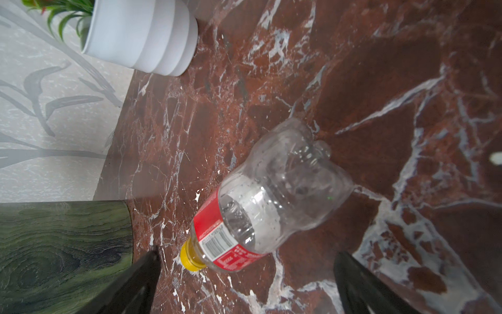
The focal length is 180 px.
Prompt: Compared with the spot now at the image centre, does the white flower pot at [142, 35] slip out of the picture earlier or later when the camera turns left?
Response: later

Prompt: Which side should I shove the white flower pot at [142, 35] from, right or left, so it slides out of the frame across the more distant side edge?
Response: left

